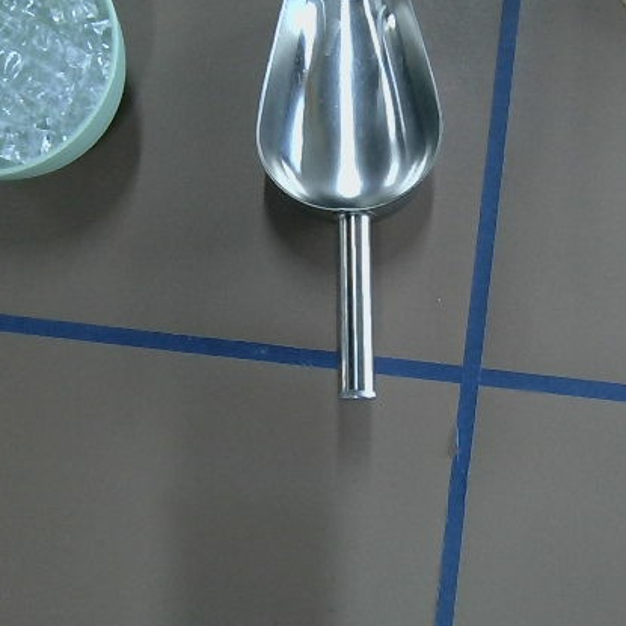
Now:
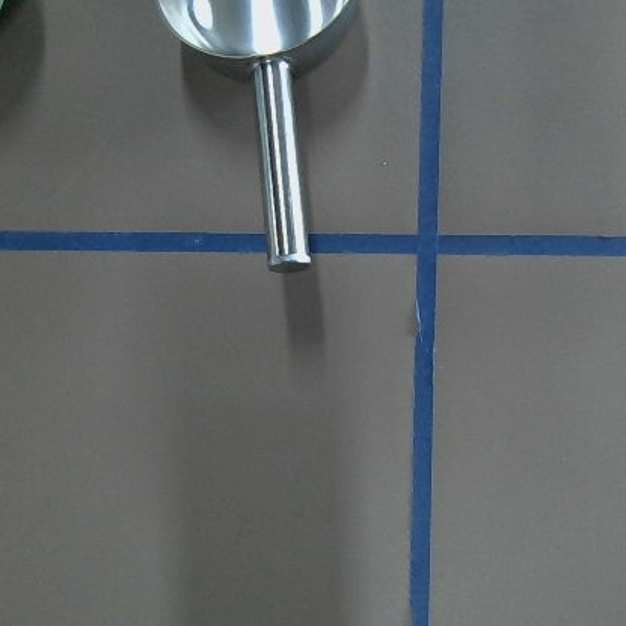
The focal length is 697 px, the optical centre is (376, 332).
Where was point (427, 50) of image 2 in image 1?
[485, 203]
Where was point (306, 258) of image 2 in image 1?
[372, 394]
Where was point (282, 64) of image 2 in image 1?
[365, 217]
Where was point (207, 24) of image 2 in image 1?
[301, 172]
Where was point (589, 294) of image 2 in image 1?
[610, 435]
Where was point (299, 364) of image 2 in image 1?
[345, 473]
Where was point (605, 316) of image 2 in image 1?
[623, 456]
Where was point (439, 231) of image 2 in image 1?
[482, 365]
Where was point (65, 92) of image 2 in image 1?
[155, 204]
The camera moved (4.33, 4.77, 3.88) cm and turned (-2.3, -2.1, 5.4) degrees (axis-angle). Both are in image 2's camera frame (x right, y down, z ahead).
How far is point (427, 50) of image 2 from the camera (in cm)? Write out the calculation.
Same point in image 1: (485, 203)
Lens distortion: small
With the camera's turn undone = (485, 203) rotated by (2.3, 2.1, -5.4) degrees = (498, 162)
Shift in y = 162 - 50 = 112 px
Pixels from centre = 162 - 332 = -170 px
Depth = (focal length * move down - pixels from centre * move ahead) / shift = (697 * 4.77 - (-170) * 3.88) / 112 = (3324.69 - (-659.6)) / 112 = 3984.29 / 112 = 35.6 cm
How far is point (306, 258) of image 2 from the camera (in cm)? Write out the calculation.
Same point in image 1: (372, 394)
Lens distortion: small
With the camera's turn undone = (372, 394) rotated by (2.3, 2.1, -5.4) degrees = (402, 365)
Shift in y = 365 - 258 = 107 px
Pixels from centre = 365 - 332 = 33 px
Depth = (focal length * move down - pixels from centre * move ahead) / shift = (697 * 4.77 - 33 * 3.88) / 107 = (3324.69 - 128.04) / 107 = 3196.65 / 107 = 29.9 cm
